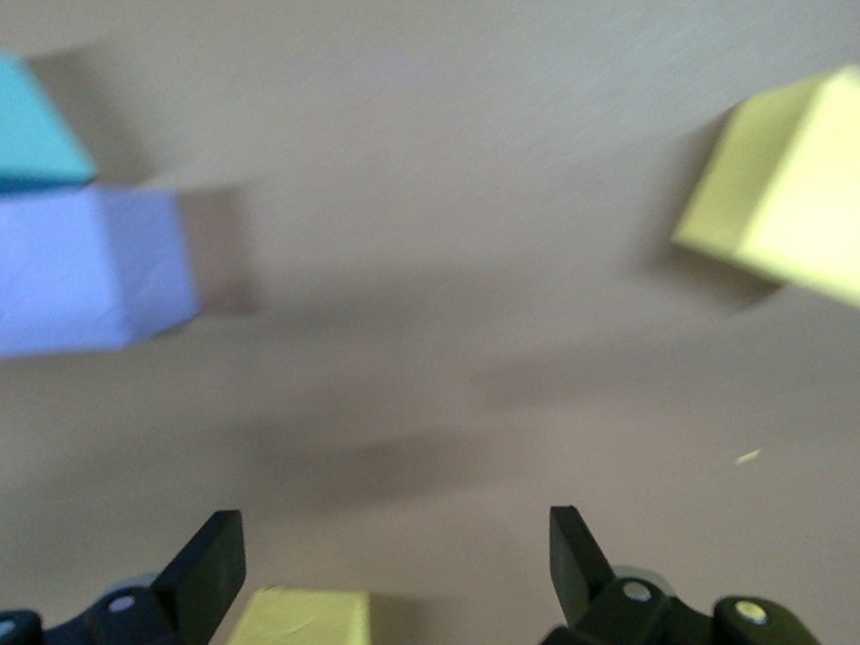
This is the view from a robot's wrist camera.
Operator: If someone blew on the yellow block located at column 282, row 617 from the side facing away from the middle of the photo, which way would it drift in the image, right or left?
Robot: right
Operator: Scanning the photo from the right edge inward, does the yellow block located at column 282, row 617 show up earlier than the light blue block located at column 97, row 276?
Robot: yes
Operator: Would pulling the light blue block located at column 97, row 276 to the right bring it closer to the centre of the photo?
Robot: yes
